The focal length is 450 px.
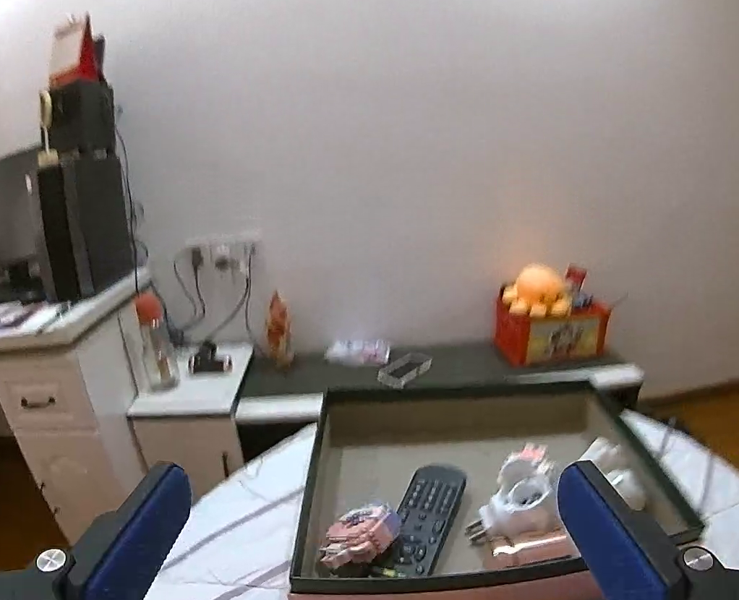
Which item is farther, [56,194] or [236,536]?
[56,194]

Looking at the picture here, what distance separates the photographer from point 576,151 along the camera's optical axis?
1302mm

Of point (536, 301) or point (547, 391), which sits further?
point (536, 301)

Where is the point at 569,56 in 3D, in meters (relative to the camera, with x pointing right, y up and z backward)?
(0.652, 0.817, -1.208)

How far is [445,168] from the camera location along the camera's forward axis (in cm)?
128.9

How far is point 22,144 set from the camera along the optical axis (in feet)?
3.650

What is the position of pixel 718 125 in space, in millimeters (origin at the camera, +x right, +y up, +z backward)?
(1407, 748, -1295)

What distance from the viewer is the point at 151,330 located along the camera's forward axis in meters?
1.049

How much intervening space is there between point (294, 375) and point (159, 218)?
638 mm

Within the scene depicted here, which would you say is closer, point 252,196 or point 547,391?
point 547,391

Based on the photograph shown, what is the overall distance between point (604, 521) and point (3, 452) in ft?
7.265

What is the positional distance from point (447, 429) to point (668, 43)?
67.71 inches

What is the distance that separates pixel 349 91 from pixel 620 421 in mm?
1148

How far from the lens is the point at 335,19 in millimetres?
1131

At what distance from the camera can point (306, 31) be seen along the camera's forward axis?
44.68 inches

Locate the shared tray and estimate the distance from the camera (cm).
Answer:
(440,597), 21.0 cm

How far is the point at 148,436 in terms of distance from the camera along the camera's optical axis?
1.028 m

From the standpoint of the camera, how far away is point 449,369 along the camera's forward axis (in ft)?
4.143
